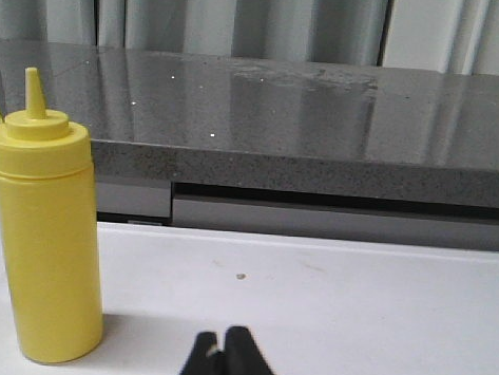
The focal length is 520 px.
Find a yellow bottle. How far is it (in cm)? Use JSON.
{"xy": [41, 170], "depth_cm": 30.6}
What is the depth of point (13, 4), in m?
1.09
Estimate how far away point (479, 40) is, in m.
1.05
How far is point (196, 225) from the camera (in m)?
0.59
